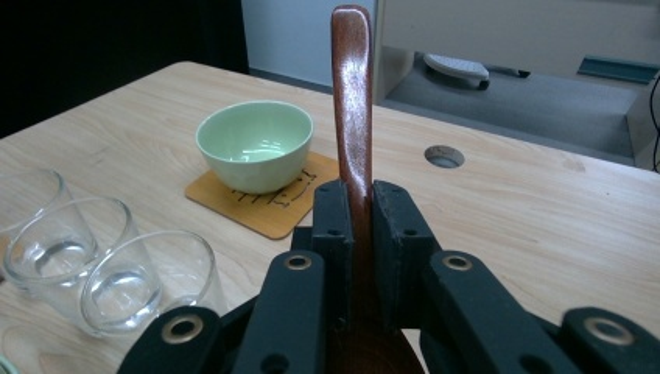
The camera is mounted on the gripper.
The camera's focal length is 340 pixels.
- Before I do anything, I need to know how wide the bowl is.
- ~0.112 m
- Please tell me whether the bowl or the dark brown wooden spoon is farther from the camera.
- the bowl
